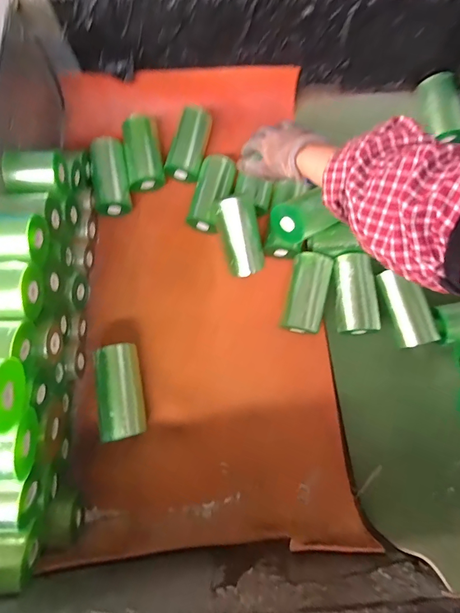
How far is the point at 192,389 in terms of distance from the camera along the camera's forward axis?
1.789 ft

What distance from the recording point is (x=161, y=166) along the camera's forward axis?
0.593 m

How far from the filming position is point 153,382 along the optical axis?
539 millimetres

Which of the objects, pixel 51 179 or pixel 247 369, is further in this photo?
pixel 247 369

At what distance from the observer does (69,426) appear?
0.517 metres

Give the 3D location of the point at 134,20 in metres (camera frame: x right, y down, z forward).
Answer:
(-0.148, -0.441, 0.506)

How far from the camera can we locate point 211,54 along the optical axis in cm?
58.9

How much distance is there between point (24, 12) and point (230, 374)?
0.622 m

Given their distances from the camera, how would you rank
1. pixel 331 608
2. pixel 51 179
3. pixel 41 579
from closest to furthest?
pixel 331 608 < pixel 41 579 < pixel 51 179

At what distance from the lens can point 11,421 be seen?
333 mm

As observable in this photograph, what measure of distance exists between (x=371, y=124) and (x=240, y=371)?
0.586 meters

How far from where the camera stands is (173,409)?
1.766 ft

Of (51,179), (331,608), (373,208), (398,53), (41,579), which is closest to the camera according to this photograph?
(373,208)

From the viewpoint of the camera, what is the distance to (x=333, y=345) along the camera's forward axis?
583 millimetres

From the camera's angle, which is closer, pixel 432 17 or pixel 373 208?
pixel 373 208

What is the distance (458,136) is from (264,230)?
391mm

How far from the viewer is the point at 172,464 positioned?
0.544 metres

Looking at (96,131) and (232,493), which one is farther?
(96,131)

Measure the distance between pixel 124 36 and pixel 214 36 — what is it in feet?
0.484

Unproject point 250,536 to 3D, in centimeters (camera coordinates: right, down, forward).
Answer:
(2.6, 30.4, 51.4)

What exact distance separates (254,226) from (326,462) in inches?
14.48

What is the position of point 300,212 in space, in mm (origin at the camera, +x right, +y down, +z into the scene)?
(102, -140, 514)

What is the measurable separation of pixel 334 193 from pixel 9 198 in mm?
401
